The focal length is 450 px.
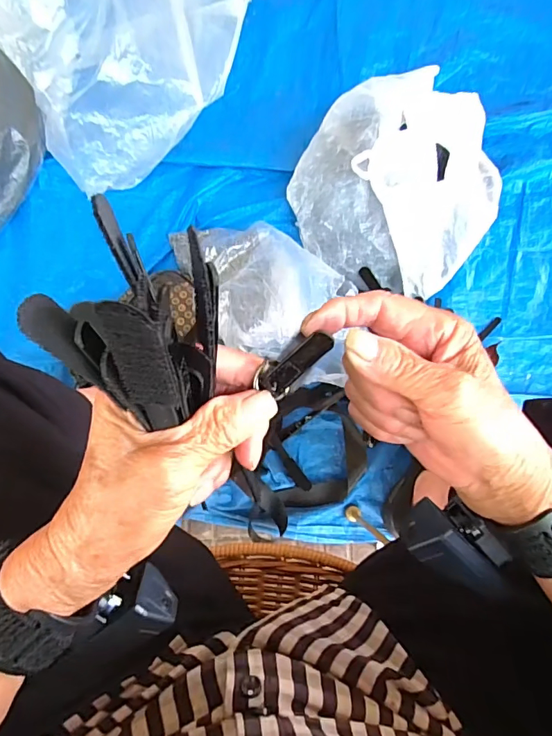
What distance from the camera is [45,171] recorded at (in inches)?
27.80

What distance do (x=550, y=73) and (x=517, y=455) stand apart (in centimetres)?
81.6

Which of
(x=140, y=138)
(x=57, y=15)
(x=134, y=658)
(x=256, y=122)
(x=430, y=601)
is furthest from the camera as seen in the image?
(x=256, y=122)

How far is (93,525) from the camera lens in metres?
0.184

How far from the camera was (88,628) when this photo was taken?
23.6 centimetres

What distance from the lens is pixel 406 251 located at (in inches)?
25.66

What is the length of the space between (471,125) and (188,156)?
0.421 m

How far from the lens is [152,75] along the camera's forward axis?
606 mm

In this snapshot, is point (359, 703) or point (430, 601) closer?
point (359, 703)

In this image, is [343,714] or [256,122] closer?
[343,714]

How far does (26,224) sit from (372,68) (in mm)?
606

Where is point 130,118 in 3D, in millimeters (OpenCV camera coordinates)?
(-204, -348, 626)

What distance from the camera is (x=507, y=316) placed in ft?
2.349

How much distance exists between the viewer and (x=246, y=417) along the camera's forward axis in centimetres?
20.4

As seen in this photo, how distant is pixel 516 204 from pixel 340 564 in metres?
0.638

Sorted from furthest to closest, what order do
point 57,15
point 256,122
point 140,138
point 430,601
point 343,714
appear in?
point 256,122 > point 140,138 > point 57,15 > point 430,601 > point 343,714

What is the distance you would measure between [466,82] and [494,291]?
0.348 meters

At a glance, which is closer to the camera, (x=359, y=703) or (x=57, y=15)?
(x=359, y=703)

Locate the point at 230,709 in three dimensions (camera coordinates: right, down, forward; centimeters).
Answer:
(-2.5, 18.7, 24.6)

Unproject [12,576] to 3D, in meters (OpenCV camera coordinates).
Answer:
(-0.117, 0.092, 0.199)

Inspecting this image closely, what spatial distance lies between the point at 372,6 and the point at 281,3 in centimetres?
14.7

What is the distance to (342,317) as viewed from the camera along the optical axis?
9.04 inches

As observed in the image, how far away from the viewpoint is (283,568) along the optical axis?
16.84 inches
